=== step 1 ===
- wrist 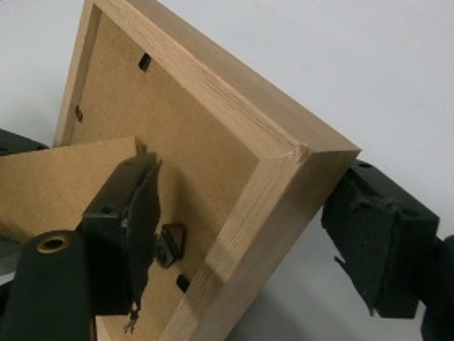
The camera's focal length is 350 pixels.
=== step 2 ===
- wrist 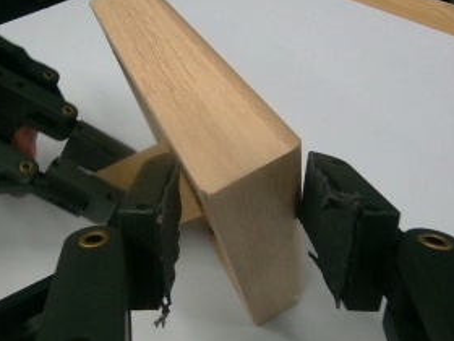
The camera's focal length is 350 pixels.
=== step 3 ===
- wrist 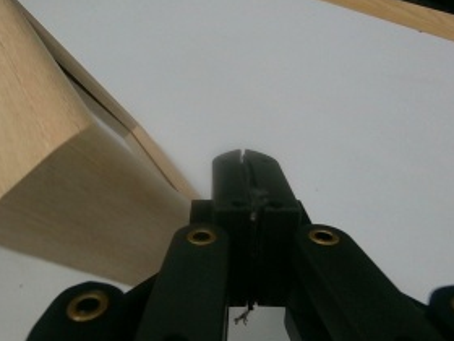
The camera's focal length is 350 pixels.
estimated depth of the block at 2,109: 2.5 inches
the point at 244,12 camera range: 14.0 inches
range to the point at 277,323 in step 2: 6.9 inches
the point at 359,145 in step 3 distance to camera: 8.9 inches
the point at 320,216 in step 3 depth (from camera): 7.6 inches
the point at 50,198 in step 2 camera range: 5.9 inches
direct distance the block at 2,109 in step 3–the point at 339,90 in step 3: 9.5 inches
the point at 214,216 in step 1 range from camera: 3.6 inches
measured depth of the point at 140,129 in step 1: 4.6 inches
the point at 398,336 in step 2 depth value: 2.7 inches
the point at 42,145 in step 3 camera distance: 2.6 inches
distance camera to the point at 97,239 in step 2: 2.8 inches
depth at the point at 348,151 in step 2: 9.6 inches
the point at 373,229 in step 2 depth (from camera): 2.9 inches
